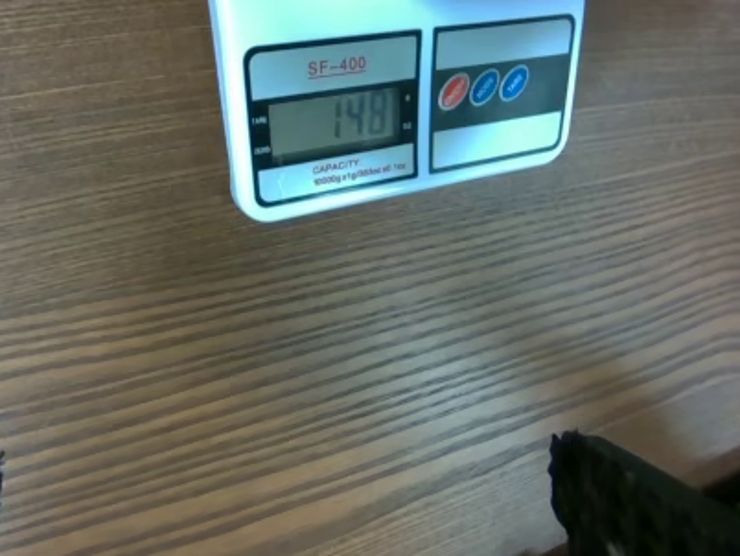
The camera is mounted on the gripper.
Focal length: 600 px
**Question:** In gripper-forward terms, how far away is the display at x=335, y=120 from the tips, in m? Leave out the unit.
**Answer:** 0.141

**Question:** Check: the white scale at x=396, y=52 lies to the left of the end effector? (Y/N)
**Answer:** N.

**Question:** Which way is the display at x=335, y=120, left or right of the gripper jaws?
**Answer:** right

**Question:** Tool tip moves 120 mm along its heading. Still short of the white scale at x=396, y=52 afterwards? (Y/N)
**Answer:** Y.

